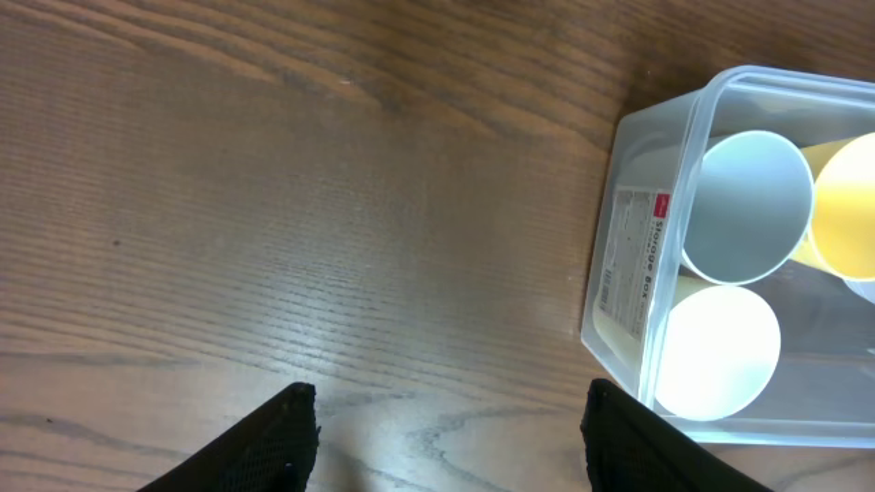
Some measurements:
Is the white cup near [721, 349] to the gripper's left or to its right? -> right
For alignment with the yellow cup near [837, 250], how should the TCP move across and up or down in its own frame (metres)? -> right by 0.211 m; down by 0.033 m
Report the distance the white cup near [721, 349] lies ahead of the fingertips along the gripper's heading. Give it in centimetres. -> 11.3 cm
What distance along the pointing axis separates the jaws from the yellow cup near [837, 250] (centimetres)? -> 13.9 cm
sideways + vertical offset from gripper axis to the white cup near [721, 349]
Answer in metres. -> right by 0.147 m; down by 0.077 m
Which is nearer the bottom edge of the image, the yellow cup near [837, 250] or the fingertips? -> the fingertips
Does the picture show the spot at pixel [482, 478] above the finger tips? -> no
